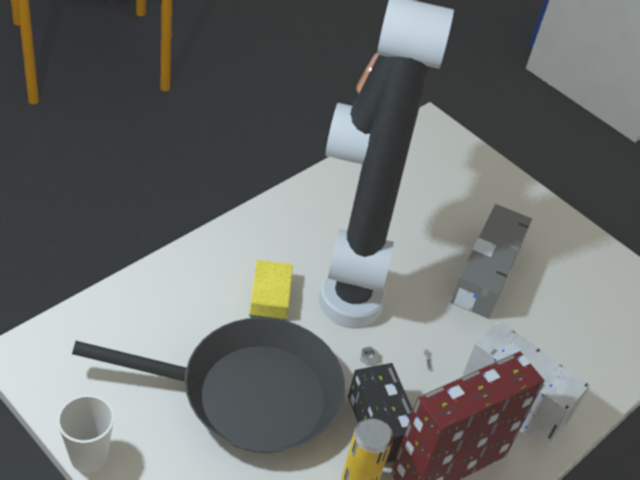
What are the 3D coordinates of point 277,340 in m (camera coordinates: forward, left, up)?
(1.570, 0.067, -0.159)

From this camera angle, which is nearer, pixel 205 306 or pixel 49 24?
pixel 205 306

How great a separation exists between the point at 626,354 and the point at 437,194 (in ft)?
1.484

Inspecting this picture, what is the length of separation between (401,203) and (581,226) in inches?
13.46

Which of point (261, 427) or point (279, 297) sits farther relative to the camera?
point (279, 297)

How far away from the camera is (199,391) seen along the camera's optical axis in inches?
58.77

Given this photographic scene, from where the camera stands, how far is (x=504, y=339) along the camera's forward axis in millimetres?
1516

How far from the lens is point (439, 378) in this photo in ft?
5.183

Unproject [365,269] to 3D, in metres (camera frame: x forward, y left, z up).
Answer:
(1.544, -0.071, -0.046)

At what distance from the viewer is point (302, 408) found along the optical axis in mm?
1504

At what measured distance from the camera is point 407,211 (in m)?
1.828

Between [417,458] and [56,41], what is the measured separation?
2.125m

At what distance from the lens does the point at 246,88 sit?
3002mm

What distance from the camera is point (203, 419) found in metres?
1.437

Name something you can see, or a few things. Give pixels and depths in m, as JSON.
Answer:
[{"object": "cup", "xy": [86, 425], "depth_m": 1.398}]

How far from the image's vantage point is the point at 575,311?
1714mm

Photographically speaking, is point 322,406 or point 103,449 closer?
point 103,449

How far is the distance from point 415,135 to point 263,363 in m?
0.648
